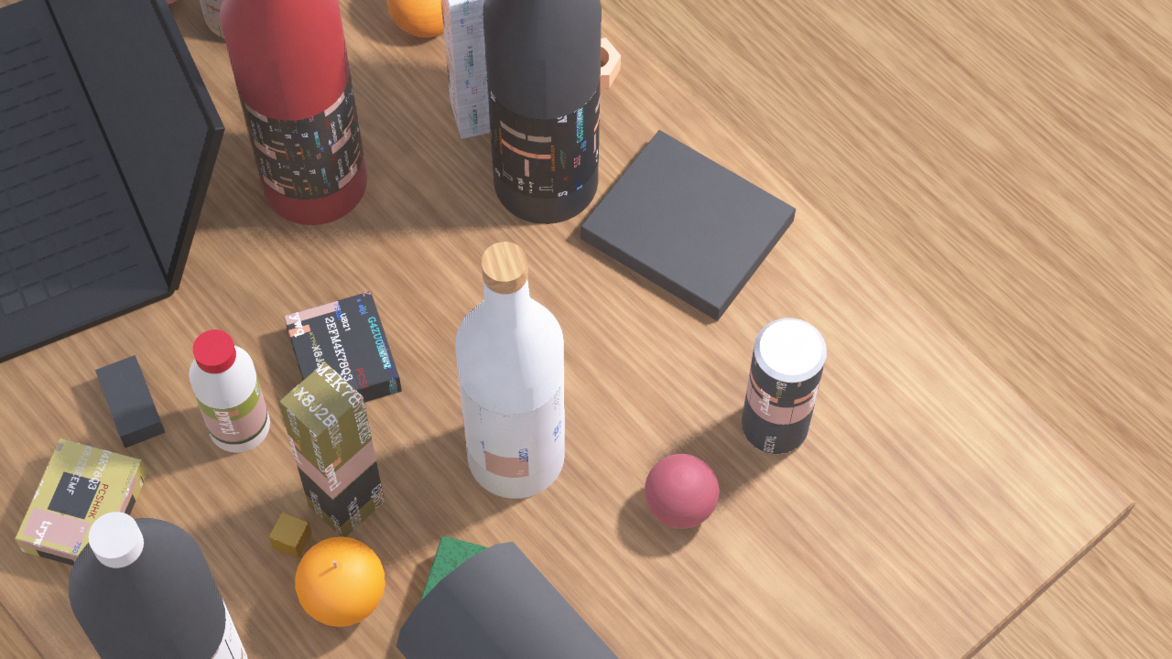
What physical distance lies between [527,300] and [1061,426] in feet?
4.32

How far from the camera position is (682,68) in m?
2.77

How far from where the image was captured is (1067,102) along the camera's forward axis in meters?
2.75

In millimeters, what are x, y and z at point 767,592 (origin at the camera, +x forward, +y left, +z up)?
(1546, -137, -199)

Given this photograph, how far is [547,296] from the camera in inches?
65.56

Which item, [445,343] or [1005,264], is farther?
[1005,264]

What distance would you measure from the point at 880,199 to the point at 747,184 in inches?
39.86

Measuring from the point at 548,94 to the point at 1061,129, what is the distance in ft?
4.48

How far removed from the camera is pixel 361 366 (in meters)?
1.60

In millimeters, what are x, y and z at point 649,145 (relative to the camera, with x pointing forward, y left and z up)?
(1709, -53, 153)

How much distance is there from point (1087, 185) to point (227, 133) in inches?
53.10

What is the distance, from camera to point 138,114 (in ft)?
5.36

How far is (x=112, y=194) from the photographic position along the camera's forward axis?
169.4cm

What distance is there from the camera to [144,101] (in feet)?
5.30

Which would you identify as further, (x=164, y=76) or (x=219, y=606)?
(x=164, y=76)

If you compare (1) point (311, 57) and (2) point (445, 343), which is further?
(2) point (445, 343)

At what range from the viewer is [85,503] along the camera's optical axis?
154.8 cm
